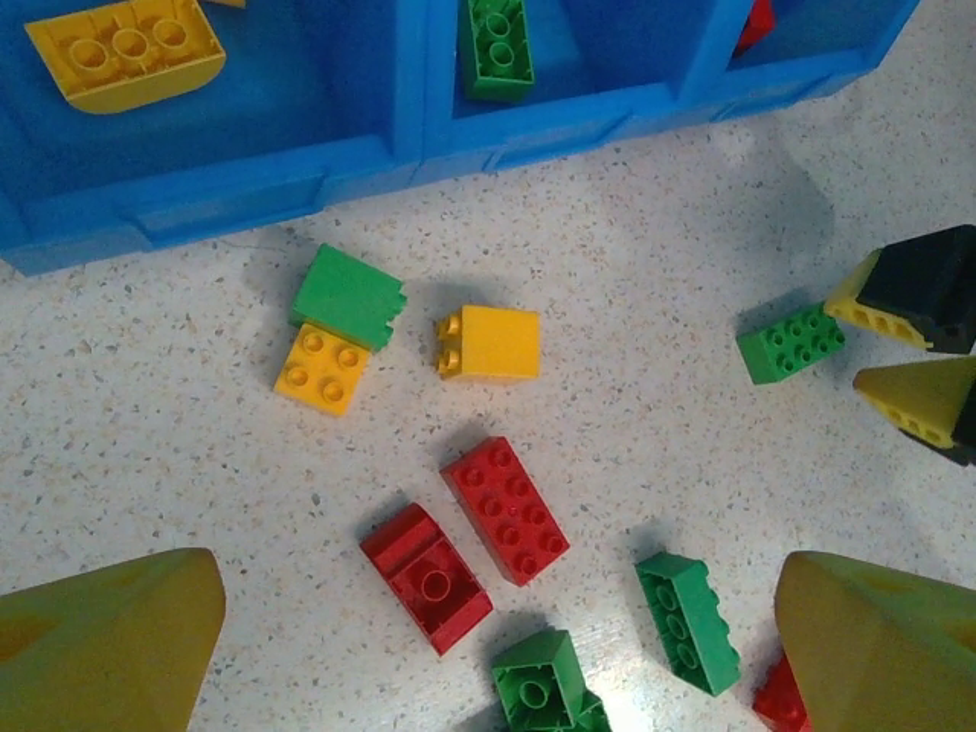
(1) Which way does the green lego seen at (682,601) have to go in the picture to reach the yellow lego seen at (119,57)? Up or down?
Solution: Up.
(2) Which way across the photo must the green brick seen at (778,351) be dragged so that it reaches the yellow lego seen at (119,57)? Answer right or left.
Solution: Left.
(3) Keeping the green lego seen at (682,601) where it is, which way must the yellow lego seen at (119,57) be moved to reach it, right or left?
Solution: Right.
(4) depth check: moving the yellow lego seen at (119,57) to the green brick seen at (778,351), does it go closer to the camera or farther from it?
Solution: Farther.
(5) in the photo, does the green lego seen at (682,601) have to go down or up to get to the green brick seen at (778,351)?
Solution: Up.
